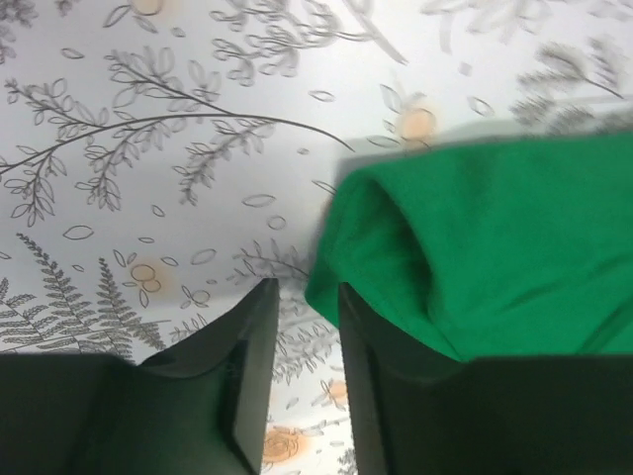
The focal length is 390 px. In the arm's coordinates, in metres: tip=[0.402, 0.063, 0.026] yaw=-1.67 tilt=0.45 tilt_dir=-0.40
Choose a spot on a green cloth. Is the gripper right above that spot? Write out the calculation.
Green cloth: pixel (491, 249)
Spot straight below the gripper: (301, 272)
Gap right in the picture ≈ 0.068 m
Gap up in the picture ≈ 0.018 m
Picture right, in the arm's axes = (cos(yaw), sin(yaw)) = (cos(-1.67), sin(-1.67)) = (-0.099, -0.995)
Picture up, in the arm's axes = (-sin(yaw), cos(yaw)) = (0.995, -0.099)
Move = gap right × picture right + gap up × picture up = 0.068 × (-0.099, -0.995) + 0.018 × (0.995, -0.099) = (0.011, -0.069) m
Goal = tip + move = (0.402, 0.063) + (0.011, -0.069) = (0.413, -0.006) m
Distance to move = √(0.011² + (-0.069)²) = 0.070 m
Lined up (within 0.02 m)? 0.070 ≥ 0.02, so no
